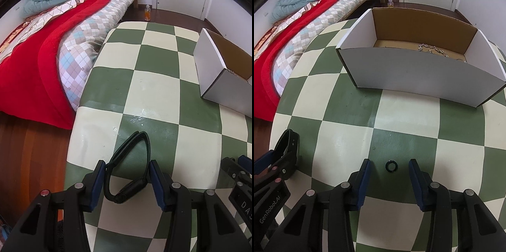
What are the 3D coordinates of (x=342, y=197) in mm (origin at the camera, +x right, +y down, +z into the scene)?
(-23, 42, 60)

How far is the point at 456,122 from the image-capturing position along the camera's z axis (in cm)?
12.6

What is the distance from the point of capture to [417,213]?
0.10 meters

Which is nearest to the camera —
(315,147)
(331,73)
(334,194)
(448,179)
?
(334,194)

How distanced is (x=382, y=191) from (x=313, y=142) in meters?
0.11

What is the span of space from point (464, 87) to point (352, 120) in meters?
0.14

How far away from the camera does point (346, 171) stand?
0.421ft

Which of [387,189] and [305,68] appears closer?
[387,189]

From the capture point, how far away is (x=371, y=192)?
0.12 m

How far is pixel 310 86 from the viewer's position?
17.1 centimetres

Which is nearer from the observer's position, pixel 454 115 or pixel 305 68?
pixel 454 115

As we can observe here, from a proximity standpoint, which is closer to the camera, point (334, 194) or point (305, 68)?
point (334, 194)

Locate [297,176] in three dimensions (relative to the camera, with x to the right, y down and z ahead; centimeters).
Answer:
(-12.4, 7.2, 13.4)

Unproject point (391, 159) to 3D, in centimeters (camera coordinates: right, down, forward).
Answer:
(1.2, 3.6, 12.6)

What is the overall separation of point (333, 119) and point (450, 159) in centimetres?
15.2

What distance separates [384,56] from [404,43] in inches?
4.62

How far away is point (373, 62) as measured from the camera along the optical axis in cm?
10.4

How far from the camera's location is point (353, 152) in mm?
133

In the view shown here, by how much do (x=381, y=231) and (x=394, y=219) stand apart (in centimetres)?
2.6

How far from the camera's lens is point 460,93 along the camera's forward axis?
11.4 centimetres

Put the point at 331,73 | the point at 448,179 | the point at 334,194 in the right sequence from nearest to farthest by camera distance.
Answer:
the point at 334,194, the point at 448,179, the point at 331,73

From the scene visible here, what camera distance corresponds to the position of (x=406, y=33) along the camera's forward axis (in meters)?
0.15

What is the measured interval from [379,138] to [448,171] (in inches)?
3.51
